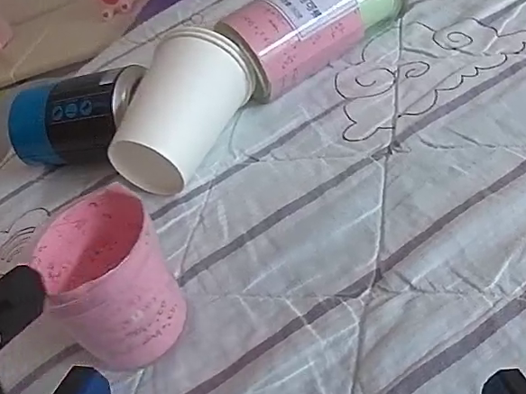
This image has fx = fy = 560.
Input: Is the pink translucent cup near [134, 306] lost if only the right half of the frame is kept?
(A) yes
(B) no
Output: (A)
Input: Reading the picture upward from its lower edge, which comes last, the white paper cup near [195, 83] or the pink translucent cup near [134, 306]?
(A) the white paper cup
(B) the pink translucent cup
Output: (A)
Input: If someone accidentally deleted half the image and the pink translucent cup near [134, 306] vanished, which half went, left or right?
(A) right
(B) left
Output: (B)
